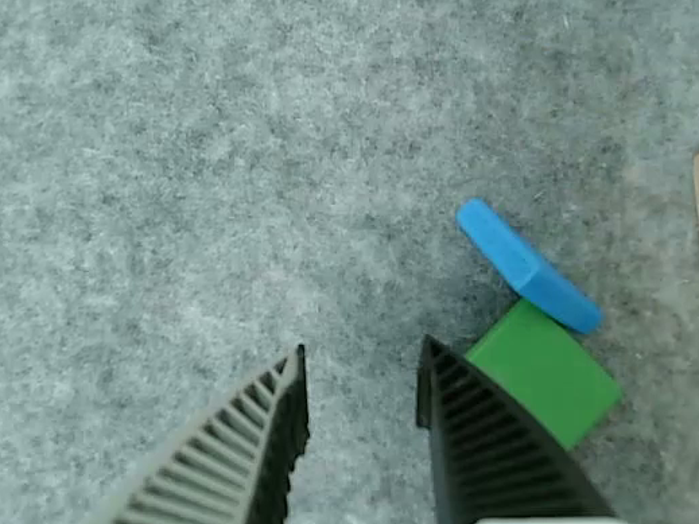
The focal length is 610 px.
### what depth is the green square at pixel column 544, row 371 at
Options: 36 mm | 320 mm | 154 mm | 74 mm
154 mm

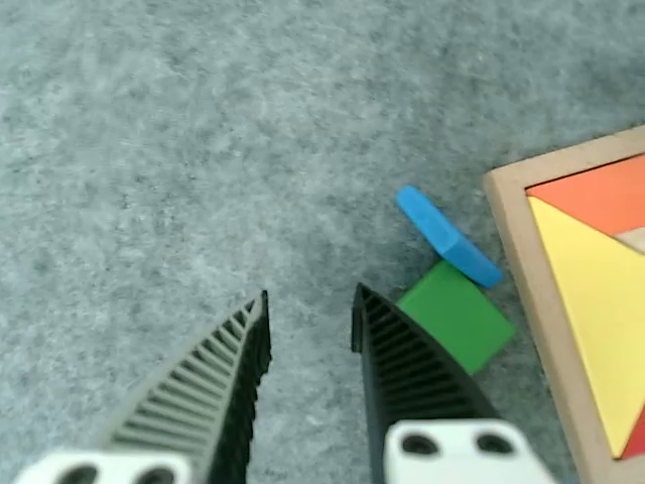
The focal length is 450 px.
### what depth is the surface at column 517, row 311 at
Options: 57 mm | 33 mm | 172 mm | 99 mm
172 mm

